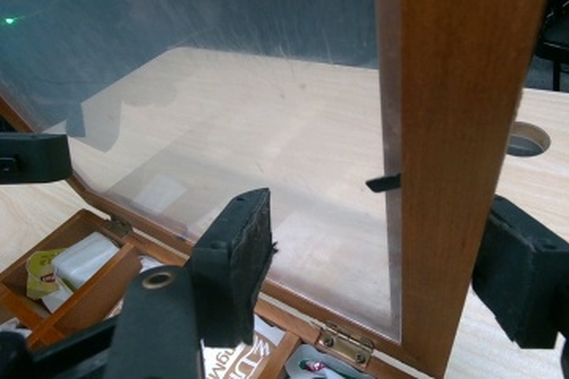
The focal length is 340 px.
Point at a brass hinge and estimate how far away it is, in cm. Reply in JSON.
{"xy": [345, 345], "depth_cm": 15.4}
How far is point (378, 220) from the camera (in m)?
0.083
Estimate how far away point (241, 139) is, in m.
0.092
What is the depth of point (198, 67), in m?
0.082
